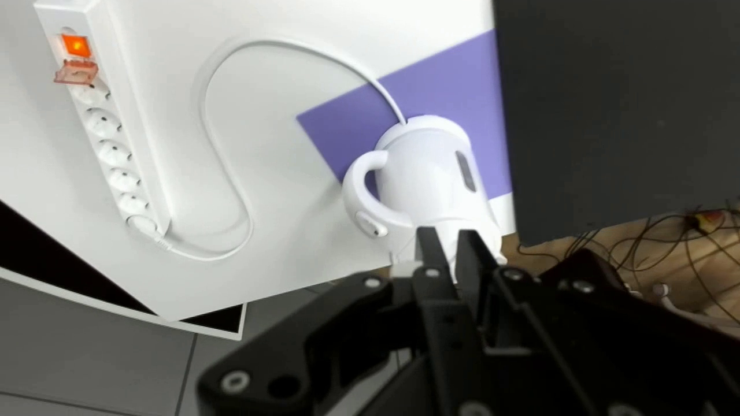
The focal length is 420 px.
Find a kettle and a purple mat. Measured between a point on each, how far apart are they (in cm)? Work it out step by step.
Kettle: pixel (428, 181), depth ≈ 45.9 cm
Purple mat: pixel (348, 134), depth ≈ 55.5 cm
Difference across the image ≈ 11.5 cm
Depth difference = 55.5 − 45.9 = 9.6 cm
Distance = √(difference across the image² + depth difference²) = √(11.5² + 9.6²) = 15.0 cm
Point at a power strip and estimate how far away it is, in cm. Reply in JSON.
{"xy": [105, 128], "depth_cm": 49.3}
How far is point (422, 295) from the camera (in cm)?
11.5
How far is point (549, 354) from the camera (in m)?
0.088
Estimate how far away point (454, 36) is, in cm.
47.5
